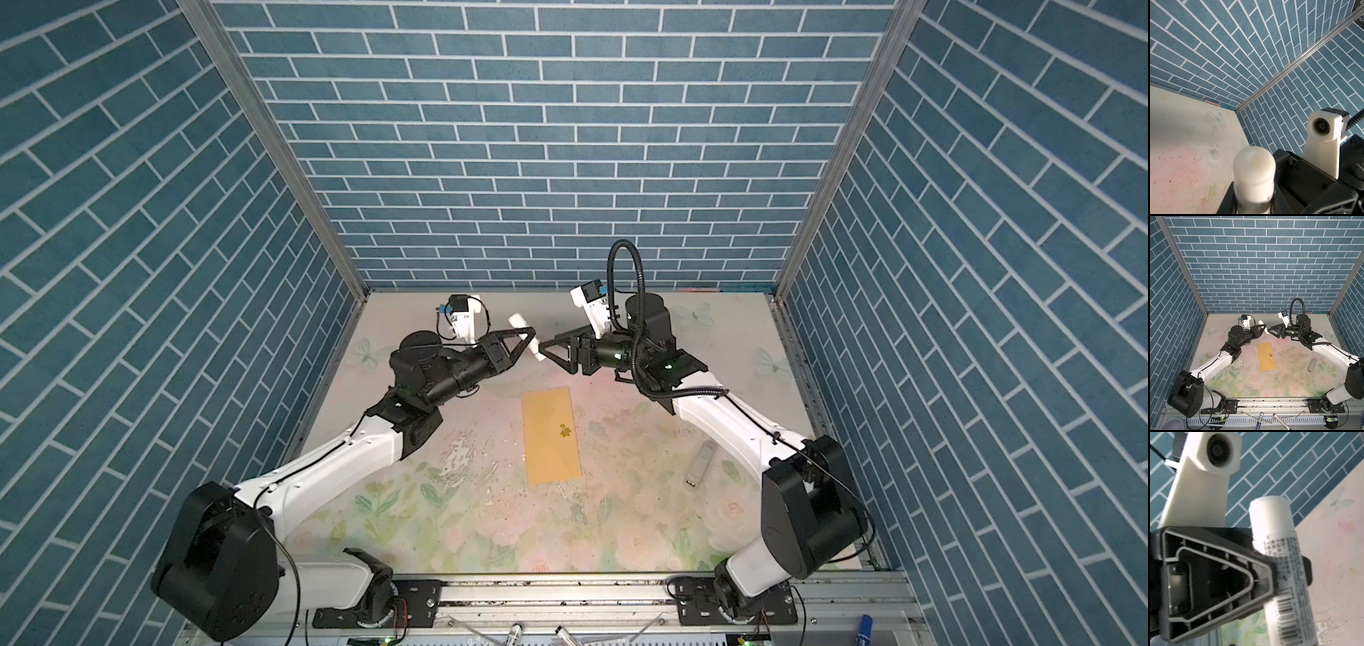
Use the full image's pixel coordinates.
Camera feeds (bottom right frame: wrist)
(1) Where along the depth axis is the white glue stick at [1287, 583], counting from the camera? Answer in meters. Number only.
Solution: 0.106
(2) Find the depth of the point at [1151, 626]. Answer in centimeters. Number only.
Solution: 15.1
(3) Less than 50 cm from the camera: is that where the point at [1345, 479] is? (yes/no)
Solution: no
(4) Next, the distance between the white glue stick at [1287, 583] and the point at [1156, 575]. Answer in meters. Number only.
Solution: 0.087
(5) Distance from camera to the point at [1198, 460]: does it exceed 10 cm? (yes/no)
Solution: yes
